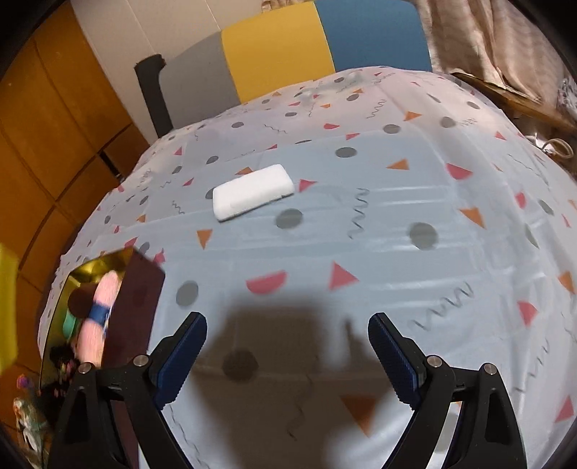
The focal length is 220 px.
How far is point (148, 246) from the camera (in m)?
0.286
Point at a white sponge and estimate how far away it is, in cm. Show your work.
Pixel: (263, 186)
Opposite edges: (213, 205), (289, 176)
Apparent size = sqrt((289 - 213)^2 + (205 - 176)^2) = 81 px
True size ≈ 9.6 cm
Distance = focal length * true size / apparent size = 220 * 9.6 / 81 = 26.1 cm
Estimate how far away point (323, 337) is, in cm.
15.7
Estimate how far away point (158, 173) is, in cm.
48.2
